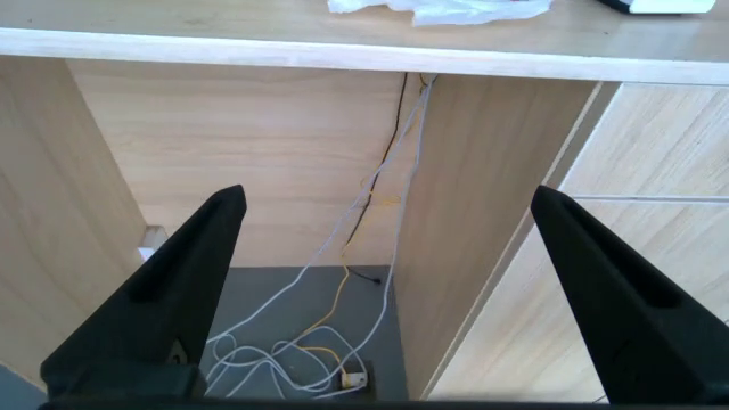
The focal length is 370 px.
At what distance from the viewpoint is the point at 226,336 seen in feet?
3.528

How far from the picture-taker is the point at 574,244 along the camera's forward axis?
0.105 meters

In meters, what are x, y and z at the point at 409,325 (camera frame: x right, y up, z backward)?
(0.131, -0.289, -0.994)

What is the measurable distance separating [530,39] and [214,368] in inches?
42.04

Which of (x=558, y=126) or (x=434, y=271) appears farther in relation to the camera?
(x=434, y=271)

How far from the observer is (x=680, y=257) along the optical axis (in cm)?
52.1

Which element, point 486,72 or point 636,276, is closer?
point 636,276

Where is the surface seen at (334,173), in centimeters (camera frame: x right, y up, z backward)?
(-6.7, 10.9, -95.5)

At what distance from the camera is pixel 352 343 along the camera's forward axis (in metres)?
1.084

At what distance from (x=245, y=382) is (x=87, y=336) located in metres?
1.062

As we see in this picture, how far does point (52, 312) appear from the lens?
2.344 feet

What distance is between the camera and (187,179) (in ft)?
3.138

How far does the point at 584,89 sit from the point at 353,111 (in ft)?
1.822

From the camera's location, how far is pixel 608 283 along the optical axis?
0.297ft

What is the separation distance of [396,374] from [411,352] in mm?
111

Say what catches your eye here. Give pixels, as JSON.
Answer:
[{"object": "bag", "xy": [450, 9]}]

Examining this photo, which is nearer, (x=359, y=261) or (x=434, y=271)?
(x=434, y=271)

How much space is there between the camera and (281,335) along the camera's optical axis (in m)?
1.085
